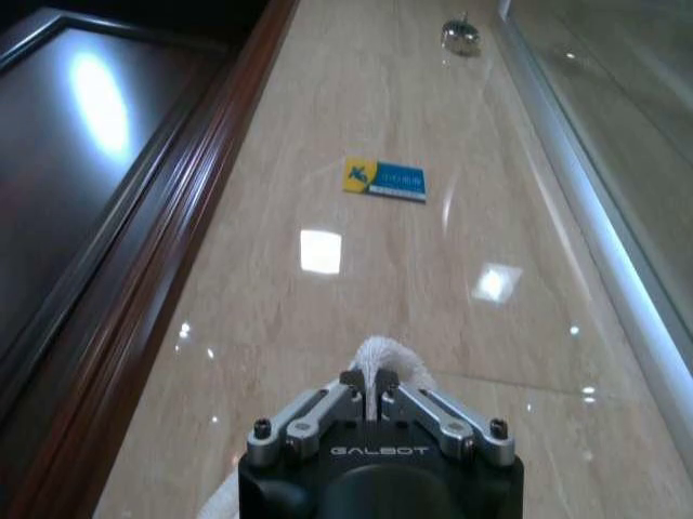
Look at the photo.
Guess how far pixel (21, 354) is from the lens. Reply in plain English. I'd estimate 436 mm.
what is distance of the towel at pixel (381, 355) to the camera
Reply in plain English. Close to 204 mm.
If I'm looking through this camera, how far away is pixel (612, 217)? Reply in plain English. Roughly 469 mm.
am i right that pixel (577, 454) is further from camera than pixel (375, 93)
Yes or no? no
